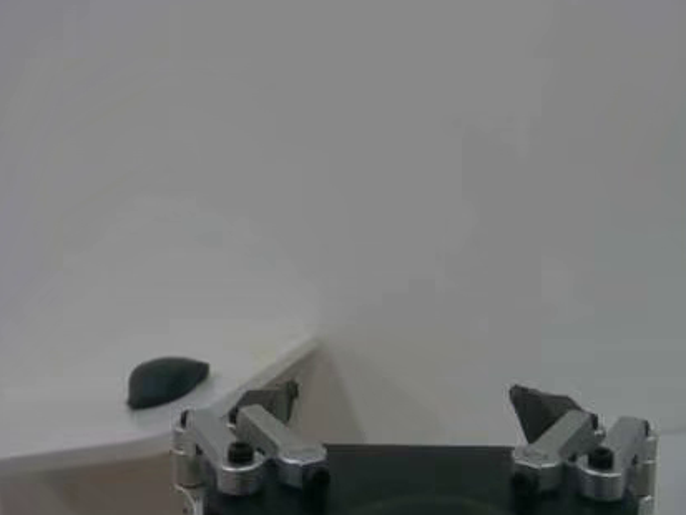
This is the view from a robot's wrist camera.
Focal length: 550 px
1. What's the range from the camera to the mouse located at (168, 382)? Answer in a sentence.
The mouse located at (168, 382) is at a depth of 57.9 centimetres.
2. Roughly how far is the spot at (475, 243) from the mouse located at (168, 382) in the actual scene? Answer in a sentence.
The mouse located at (168, 382) lies at a distance from the spot at (475, 243) of about 39.1 centimetres.
3. How long would a straight line from the spot at (632, 208) to the spot at (70, 147) be? Answer in a sentence.
The spot at (70, 147) lies at a distance from the spot at (632, 208) of about 76.7 centimetres.
